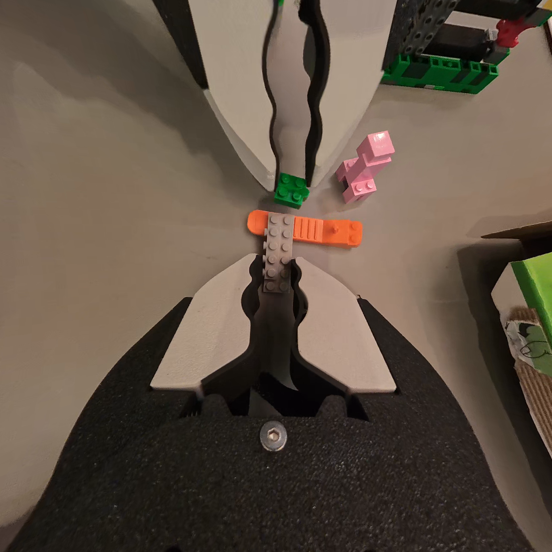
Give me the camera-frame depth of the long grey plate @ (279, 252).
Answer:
approx. 140 mm
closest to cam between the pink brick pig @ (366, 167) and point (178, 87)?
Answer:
the pink brick pig @ (366, 167)
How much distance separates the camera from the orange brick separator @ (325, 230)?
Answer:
approx. 148 mm
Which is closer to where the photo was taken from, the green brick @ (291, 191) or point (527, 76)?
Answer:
the green brick @ (291, 191)
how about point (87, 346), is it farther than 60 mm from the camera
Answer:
yes
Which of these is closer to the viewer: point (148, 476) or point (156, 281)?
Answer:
point (148, 476)
